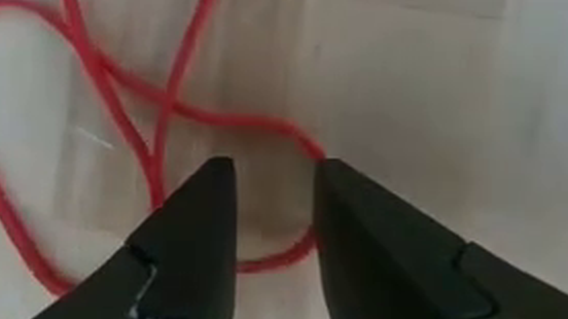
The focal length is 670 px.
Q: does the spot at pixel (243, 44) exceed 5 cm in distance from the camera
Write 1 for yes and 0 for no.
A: 1
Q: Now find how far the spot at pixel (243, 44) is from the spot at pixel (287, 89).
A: 1.0 cm
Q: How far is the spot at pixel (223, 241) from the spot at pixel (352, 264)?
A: 2.0 cm
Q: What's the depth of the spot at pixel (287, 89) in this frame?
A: 11.0 cm
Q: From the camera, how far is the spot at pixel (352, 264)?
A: 9.0 cm
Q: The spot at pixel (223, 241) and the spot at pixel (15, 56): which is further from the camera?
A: the spot at pixel (15, 56)
